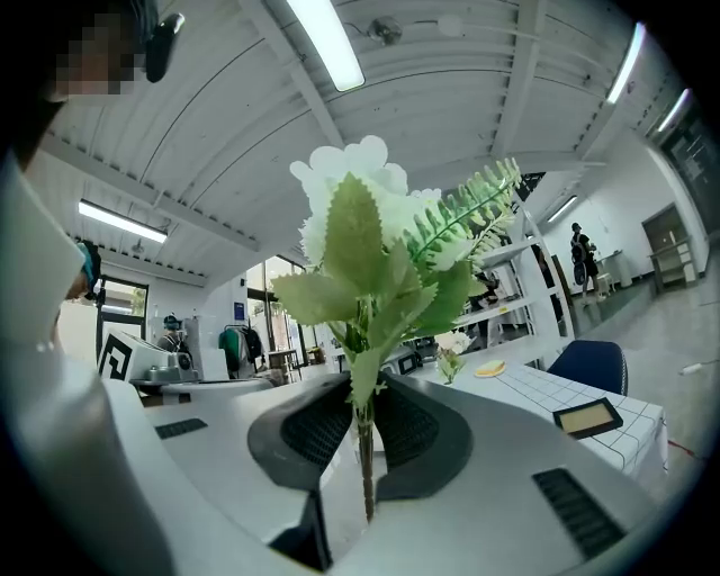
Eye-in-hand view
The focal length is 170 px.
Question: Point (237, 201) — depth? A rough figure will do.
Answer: 1.7 m.

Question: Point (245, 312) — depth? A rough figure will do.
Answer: 4.0 m.

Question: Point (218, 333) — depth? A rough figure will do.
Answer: 3.1 m.

